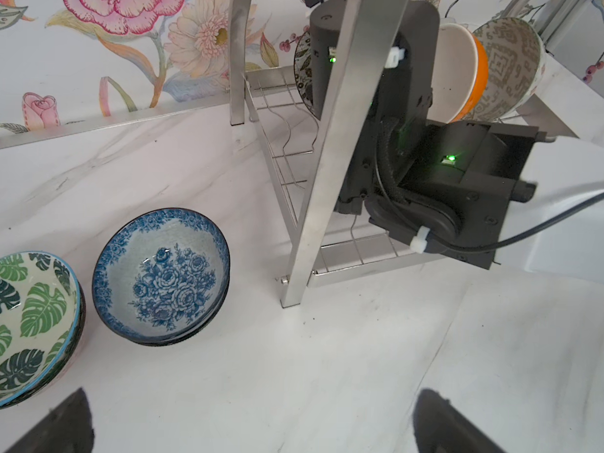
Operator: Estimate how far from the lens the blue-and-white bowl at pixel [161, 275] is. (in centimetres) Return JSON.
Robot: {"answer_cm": 32.6}
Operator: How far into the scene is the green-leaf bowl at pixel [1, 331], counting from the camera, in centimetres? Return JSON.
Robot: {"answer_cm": 30.0}
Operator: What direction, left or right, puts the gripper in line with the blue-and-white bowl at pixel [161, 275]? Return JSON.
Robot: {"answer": "left"}
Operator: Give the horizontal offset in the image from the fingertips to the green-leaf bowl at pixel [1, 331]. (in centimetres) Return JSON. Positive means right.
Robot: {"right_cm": -23.0}
